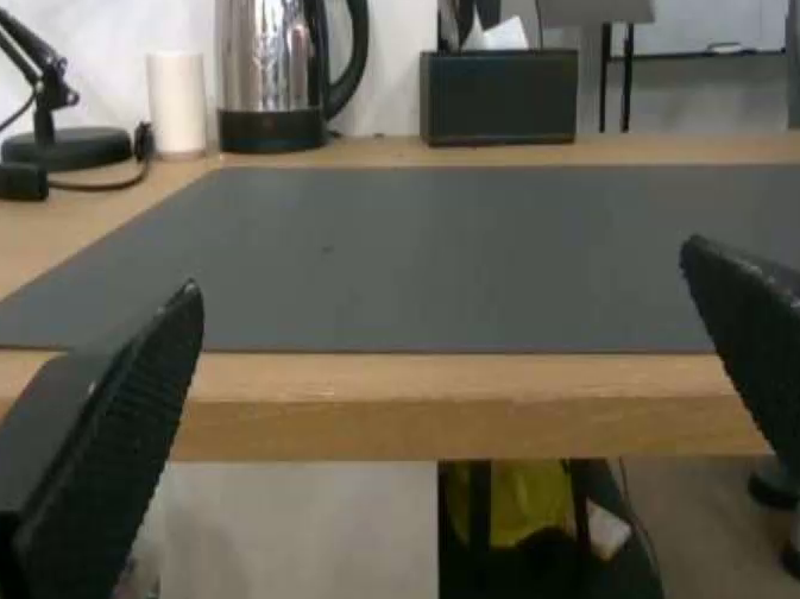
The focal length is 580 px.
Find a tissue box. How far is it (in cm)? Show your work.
Pixel: (484, 98)
Edges: (420, 99), (577, 96)
Size in pixels = sqrt((577 - 420)^2 + (99 - 96)^2) = 157 px
Physical size: about 20.5 cm
Depth = focal length * physical size / size in pixels = 580 * 20.5 / 157 = 75.7 cm
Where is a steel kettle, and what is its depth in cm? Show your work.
Pixel: (282, 98)
Edges: (216, 31), (369, 31)
Size in pixels = 369 - 216 = 153 px
Physical size: about 19.8 cm
Depth = focal length * physical size / size in pixels = 580 * 19.8 / 153 = 75.1 cm
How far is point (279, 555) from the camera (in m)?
1.03
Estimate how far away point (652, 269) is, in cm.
32.8
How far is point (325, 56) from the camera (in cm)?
77.4
